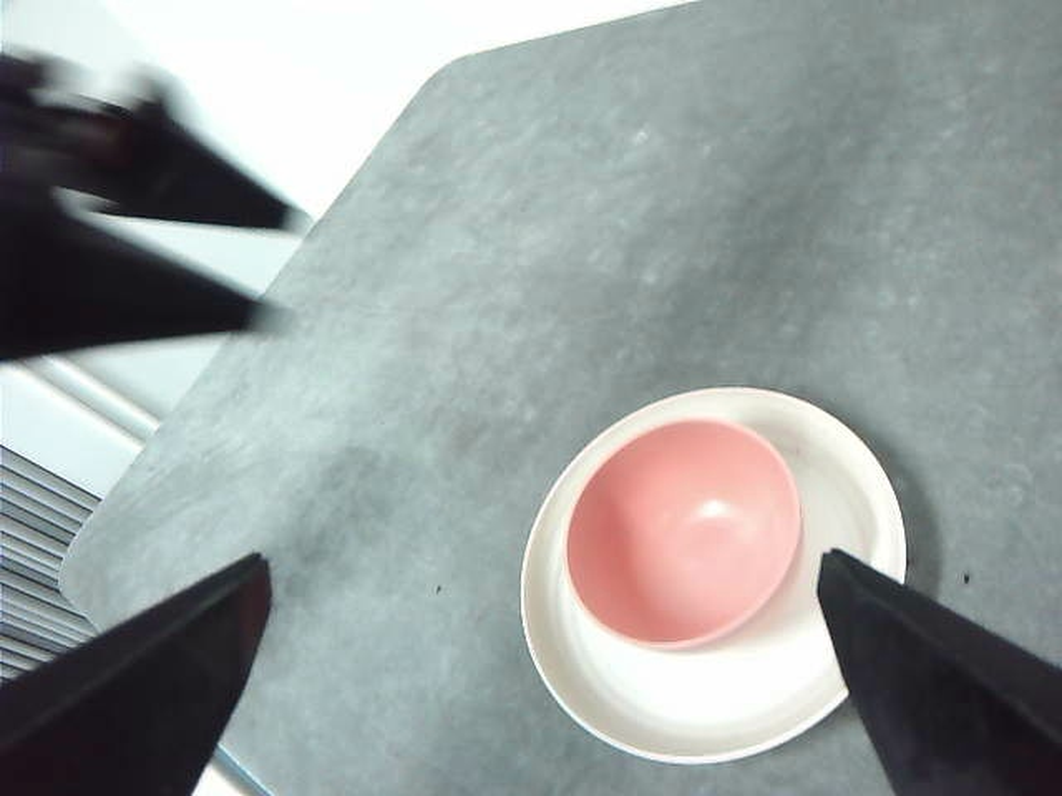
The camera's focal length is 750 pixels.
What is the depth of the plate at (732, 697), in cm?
38.3
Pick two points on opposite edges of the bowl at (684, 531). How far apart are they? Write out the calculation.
Real span ≈ 11.7 cm
Edge pixels: (597, 620), (771, 446)
Span in pixels = √((771 − 597)² + (620 − 446)²) = 246 px
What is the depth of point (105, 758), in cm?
8.4
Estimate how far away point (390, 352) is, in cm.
67.7
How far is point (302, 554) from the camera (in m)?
0.57
